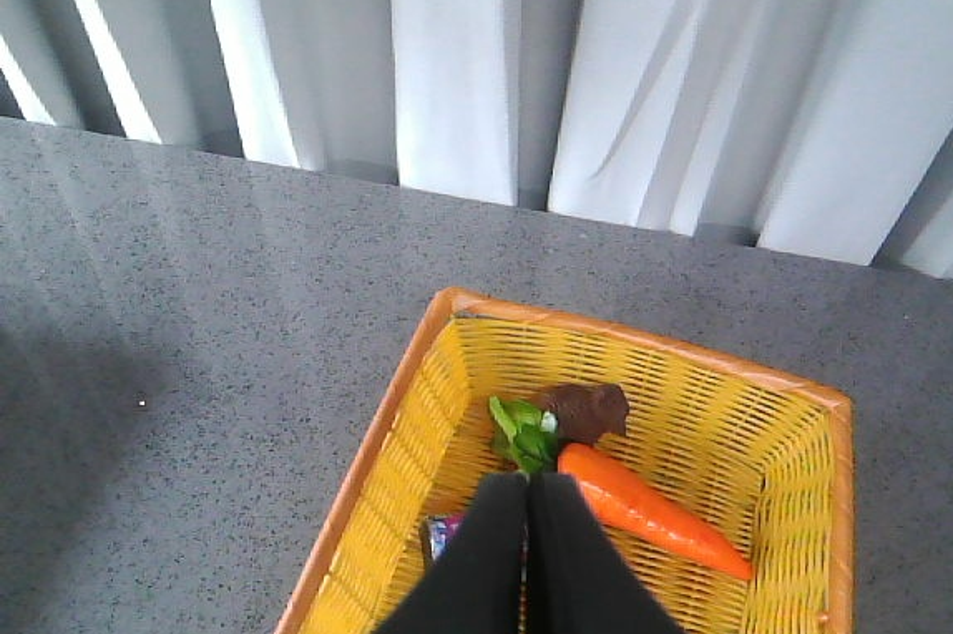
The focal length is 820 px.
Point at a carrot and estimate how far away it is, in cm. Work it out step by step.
Position in the image: (625, 503)
Edges: (559, 456), (727, 573)
Size in pixels = sqrt((727 - 559)^2 + (573 - 456)^2) = 205 px
Actual size: about 12.5 cm
Distance from the camera = focal length * actual size / size in pixels = 820 * 12.5 / 205 = 50.0 cm
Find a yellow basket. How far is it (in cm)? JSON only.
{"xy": [742, 440], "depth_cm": 55.6}
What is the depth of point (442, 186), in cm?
70.7
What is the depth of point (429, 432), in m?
0.522
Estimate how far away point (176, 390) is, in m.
0.569
